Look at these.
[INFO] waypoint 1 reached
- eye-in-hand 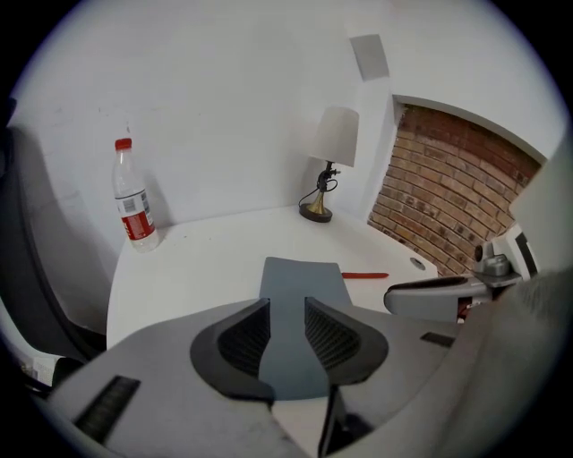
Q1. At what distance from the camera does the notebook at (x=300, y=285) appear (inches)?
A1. 8.8 inches

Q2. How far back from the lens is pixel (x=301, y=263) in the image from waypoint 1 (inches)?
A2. 10.9 inches

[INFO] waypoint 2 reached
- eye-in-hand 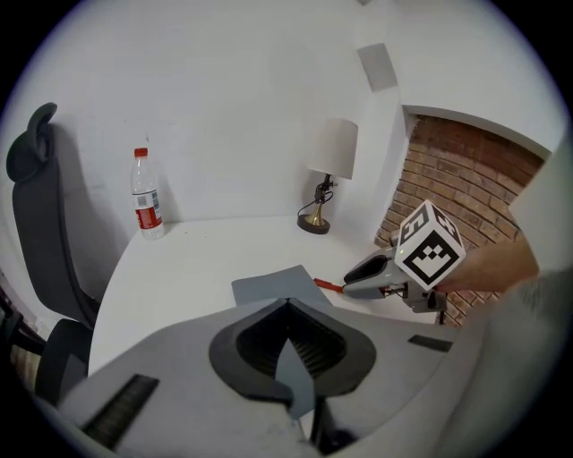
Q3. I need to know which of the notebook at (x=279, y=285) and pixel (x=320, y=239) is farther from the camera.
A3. Pixel (x=320, y=239)

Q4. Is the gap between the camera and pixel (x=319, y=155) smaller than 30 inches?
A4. Yes

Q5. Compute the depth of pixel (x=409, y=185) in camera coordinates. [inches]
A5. 22.8 inches

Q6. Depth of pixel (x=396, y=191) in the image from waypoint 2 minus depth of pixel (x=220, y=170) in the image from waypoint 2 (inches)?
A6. 10.6 inches

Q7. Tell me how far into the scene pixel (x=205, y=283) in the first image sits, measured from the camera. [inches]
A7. 7.9 inches

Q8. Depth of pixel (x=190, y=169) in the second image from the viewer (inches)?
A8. 13.2 inches

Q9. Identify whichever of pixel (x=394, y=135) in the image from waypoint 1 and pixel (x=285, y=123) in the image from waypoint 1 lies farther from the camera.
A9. Pixel (x=394, y=135) in the image from waypoint 1

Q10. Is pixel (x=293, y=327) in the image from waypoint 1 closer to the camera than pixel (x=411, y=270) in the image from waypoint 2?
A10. No

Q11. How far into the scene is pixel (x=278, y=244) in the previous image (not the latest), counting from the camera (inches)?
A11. 13.1 inches

